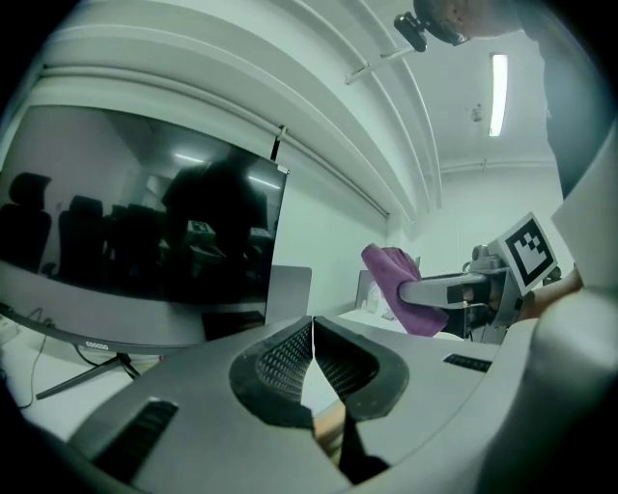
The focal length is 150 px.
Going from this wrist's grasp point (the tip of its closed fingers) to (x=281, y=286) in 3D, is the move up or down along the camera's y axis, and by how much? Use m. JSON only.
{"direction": "down", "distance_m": 0.073}

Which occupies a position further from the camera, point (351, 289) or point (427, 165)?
point (427, 165)

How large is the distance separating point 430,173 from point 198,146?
321.2 cm

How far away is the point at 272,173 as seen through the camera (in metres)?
0.256

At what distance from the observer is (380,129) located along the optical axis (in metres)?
1.039

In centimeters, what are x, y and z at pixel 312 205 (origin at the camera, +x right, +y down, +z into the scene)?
(1.3, -26.1, 92.7)

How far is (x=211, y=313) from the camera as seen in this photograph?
0.653ft

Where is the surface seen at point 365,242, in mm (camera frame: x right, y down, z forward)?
(565, -35, 1443)

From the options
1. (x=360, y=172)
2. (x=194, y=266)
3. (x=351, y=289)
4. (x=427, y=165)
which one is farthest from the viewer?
(x=427, y=165)

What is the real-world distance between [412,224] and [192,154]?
310.7cm

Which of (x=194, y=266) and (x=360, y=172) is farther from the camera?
(x=360, y=172)

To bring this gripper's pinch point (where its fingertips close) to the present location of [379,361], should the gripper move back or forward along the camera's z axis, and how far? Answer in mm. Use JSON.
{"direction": "back", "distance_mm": 60}

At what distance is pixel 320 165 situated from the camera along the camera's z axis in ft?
3.196

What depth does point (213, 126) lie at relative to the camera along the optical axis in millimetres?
486

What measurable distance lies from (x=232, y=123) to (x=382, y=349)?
916 mm

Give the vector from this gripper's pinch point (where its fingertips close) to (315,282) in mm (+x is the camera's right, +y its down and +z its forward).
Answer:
(24, 187, 836)

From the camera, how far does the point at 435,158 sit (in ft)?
3.114

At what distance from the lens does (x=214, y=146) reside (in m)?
0.179

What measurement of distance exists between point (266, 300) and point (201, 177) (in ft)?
0.791

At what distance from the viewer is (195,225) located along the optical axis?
0.179 metres

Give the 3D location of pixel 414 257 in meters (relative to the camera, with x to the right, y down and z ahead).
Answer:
(1.899, 0.203, 2.324)

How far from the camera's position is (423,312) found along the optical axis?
0.141m

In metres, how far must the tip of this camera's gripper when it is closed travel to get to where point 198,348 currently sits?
0.086

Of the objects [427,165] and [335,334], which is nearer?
[335,334]

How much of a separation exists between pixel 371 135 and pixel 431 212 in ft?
7.217

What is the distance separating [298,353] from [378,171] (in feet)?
5.258

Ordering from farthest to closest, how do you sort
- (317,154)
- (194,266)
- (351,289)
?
(351,289), (317,154), (194,266)
